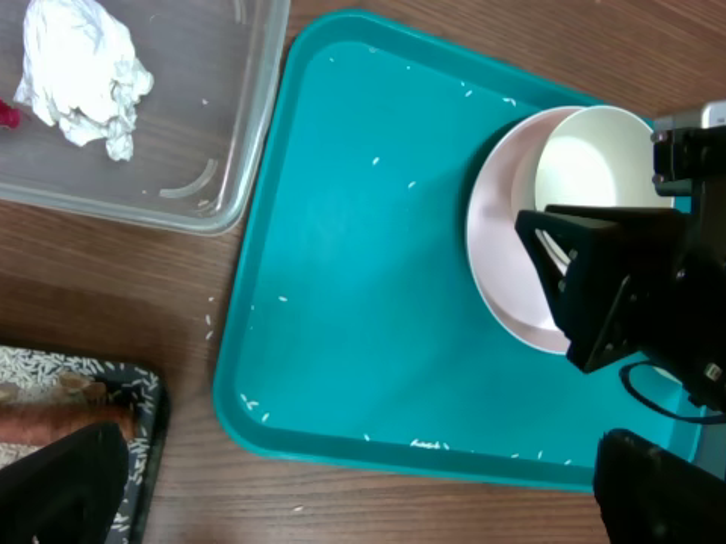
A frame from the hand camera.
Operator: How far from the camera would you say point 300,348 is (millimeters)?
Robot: Approx. 339 mm.
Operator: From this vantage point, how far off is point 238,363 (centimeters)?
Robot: Approx. 32.7 cm.
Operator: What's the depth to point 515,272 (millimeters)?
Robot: Approx. 373 mm.
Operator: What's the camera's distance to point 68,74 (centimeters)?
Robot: Approx. 25.5 cm.
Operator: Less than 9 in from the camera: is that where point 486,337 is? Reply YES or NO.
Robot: NO.
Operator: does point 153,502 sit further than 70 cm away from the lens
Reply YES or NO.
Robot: NO.
